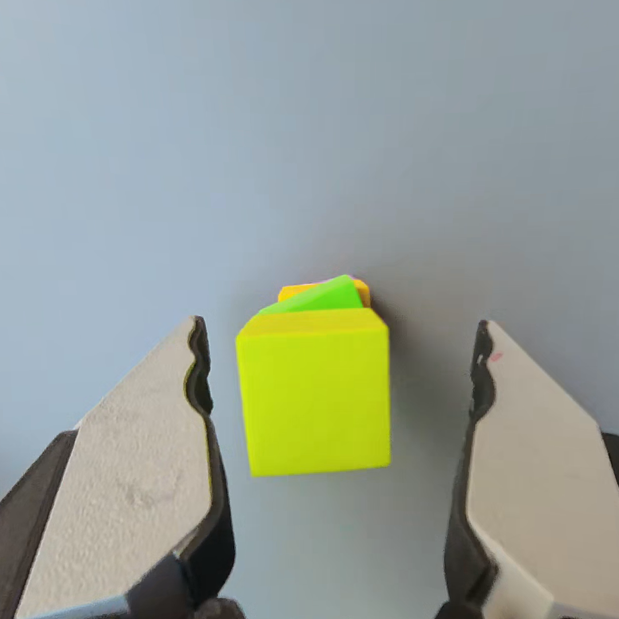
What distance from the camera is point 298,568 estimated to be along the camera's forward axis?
19.3 centimetres

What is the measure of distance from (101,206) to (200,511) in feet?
0.44

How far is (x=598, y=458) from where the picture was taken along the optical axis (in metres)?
0.08

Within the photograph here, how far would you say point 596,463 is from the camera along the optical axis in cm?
7.5

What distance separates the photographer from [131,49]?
0.17m

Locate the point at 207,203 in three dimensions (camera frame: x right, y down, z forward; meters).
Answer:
(-0.036, -0.036, 0.172)

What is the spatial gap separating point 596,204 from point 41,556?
194 mm

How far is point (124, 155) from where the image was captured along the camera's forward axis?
6.71 inches

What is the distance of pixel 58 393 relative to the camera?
183 mm

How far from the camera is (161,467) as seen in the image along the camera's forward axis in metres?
0.08

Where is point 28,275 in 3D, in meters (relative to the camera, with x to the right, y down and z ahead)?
(-0.100, -0.011, 0.176)

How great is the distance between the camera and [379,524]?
0.19 meters

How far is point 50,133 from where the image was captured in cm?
17.0

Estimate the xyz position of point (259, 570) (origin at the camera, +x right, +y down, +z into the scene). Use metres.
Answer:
(-0.022, 0.116, 0.194)

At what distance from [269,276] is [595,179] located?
12.5 centimetres
